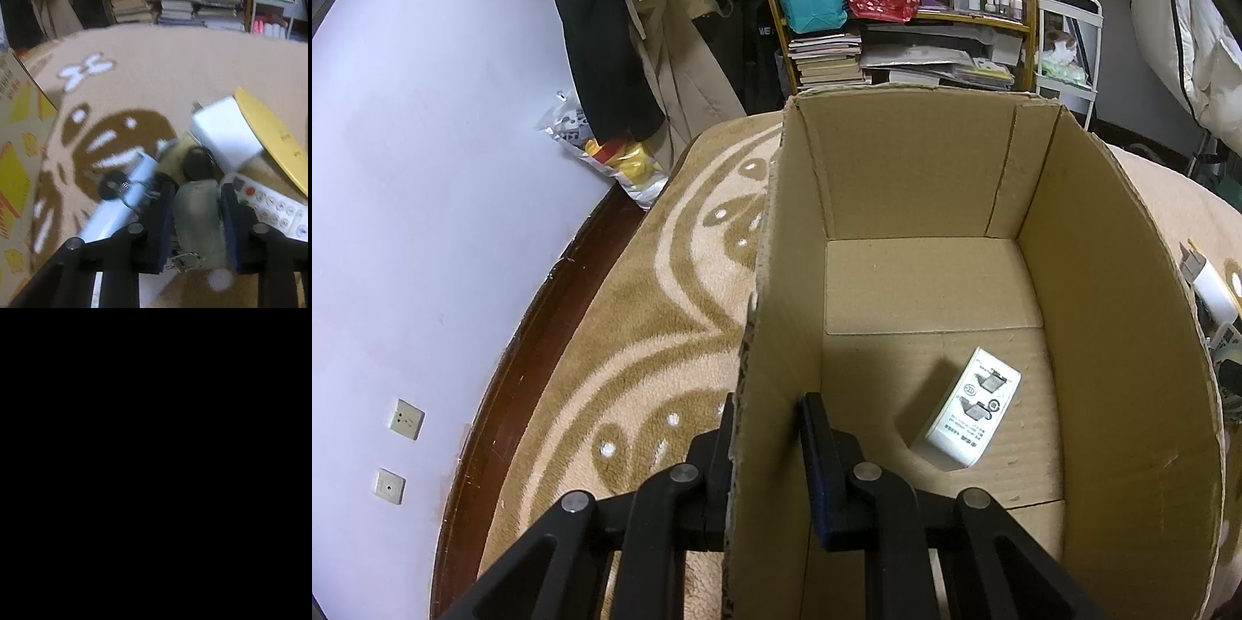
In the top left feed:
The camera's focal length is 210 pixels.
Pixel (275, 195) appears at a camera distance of 0.146 m.
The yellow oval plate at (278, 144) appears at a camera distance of 0.156 m.
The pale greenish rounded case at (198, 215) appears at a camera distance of 0.116 m.
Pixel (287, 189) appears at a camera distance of 0.160 m.
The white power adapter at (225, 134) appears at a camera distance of 0.174 m.
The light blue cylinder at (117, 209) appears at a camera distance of 0.169 m.
